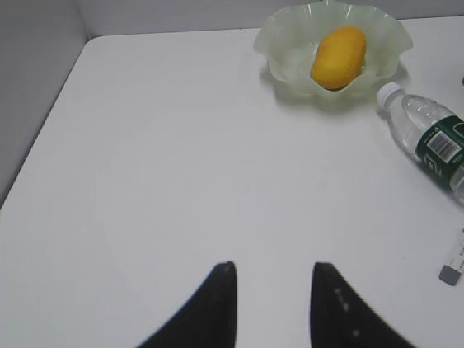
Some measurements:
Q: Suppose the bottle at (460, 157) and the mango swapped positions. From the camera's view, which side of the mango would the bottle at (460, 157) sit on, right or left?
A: left
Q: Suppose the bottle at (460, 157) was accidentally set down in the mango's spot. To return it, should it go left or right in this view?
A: right
